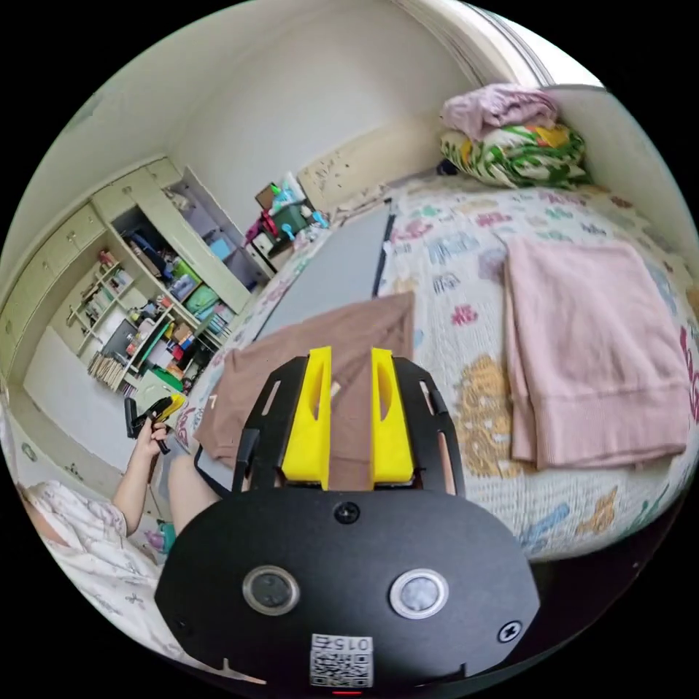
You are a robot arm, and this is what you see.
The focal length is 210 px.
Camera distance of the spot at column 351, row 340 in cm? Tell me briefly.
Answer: About 45 centimetres.
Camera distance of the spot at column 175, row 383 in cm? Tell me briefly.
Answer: About 221 centimetres.
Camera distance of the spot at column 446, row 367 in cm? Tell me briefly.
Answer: About 32 centimetres.
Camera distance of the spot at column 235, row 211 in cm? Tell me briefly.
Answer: About 250 centimetres.
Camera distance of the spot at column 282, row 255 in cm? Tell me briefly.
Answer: About 228 centimetres.
